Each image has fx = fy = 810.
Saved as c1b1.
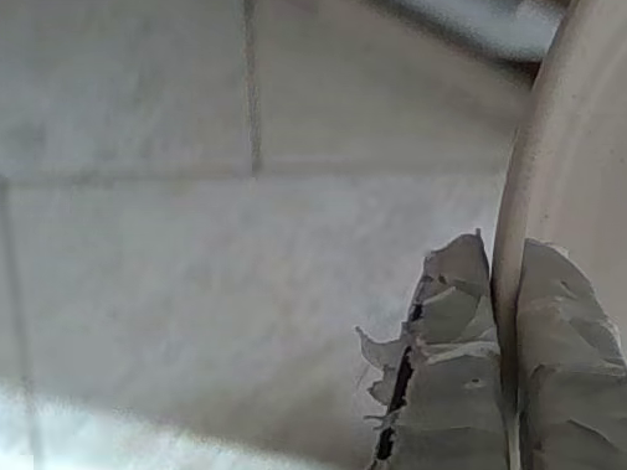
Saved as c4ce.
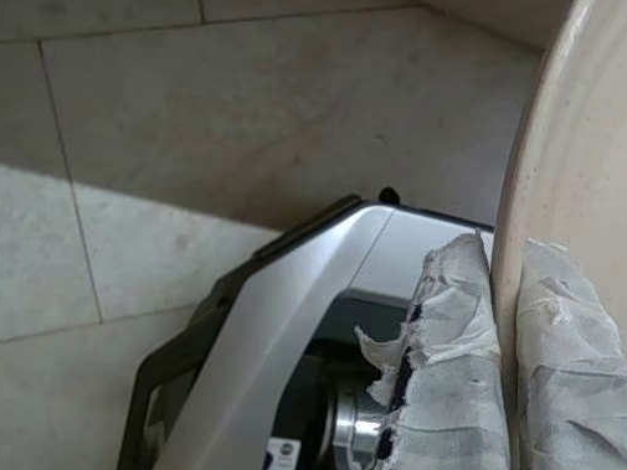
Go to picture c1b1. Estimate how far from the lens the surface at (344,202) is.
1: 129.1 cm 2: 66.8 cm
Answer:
2
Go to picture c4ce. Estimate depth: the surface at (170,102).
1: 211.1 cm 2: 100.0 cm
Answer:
2
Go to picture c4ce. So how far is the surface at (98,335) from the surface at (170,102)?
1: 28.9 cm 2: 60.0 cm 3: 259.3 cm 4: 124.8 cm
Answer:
1
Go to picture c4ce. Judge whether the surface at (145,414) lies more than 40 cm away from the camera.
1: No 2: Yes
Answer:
2
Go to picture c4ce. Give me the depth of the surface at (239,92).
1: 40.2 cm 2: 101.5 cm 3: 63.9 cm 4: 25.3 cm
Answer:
2
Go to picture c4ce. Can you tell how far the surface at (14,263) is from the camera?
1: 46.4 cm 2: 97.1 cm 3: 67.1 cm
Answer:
2
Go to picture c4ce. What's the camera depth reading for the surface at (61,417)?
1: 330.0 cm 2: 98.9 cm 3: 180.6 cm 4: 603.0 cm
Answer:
2
